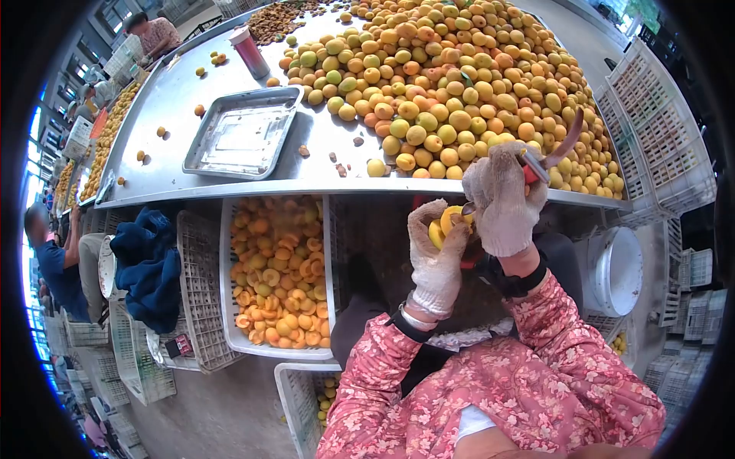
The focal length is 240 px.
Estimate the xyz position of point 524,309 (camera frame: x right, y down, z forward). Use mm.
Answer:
(194, 106, 250)

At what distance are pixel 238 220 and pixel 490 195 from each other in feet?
2.257

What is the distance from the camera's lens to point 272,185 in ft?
1.409

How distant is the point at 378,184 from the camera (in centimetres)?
43.3

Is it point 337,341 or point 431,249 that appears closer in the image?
point 431,249

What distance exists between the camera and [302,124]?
53.6 centimetres

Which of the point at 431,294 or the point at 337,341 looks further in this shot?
the point at 337,341

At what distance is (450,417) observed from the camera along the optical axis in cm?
19.3

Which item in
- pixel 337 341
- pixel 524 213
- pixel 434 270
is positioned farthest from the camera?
pixel 337 341

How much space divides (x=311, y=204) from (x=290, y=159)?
171 mm

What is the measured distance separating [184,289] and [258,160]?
43.9cm

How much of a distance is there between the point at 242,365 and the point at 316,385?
1.124 ft

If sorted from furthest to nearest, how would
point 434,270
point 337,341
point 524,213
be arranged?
point 337,341
point 434,270
point 524,213

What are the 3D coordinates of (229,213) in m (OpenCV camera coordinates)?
(-0.459, -0.049, 0.626)

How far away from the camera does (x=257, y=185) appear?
0.426 m

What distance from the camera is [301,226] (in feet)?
2.100

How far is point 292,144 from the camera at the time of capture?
512 millimetres

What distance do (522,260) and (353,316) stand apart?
1.087 ft

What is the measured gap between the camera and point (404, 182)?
432 millimetres

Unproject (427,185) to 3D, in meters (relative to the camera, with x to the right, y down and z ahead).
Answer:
(0.093, -0.080, 0.420)

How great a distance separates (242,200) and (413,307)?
610 millimetres

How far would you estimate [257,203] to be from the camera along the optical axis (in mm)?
682
